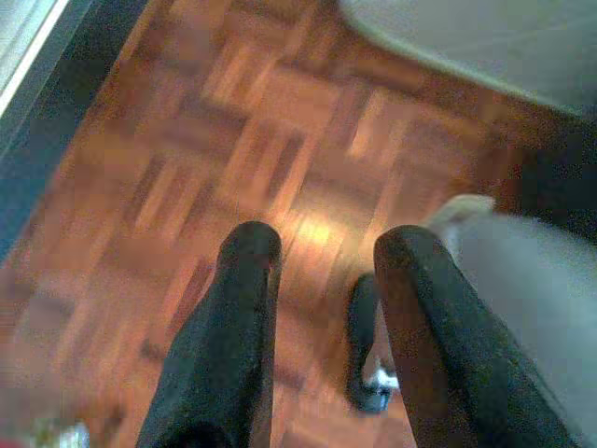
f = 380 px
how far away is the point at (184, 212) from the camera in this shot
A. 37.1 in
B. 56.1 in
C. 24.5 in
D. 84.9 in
C. 24.5 in
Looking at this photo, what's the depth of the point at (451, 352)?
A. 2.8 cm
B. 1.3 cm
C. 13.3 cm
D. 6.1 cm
D. 6.1 cm
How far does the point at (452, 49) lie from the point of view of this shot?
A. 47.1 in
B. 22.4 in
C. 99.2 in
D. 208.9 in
B. 22.4 in
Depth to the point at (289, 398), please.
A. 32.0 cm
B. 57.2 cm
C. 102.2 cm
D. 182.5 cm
B. 57.2 cm
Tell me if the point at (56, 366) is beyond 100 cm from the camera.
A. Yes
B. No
B. No
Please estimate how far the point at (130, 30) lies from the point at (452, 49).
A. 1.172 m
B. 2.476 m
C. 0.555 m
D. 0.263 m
C. 0.555 m
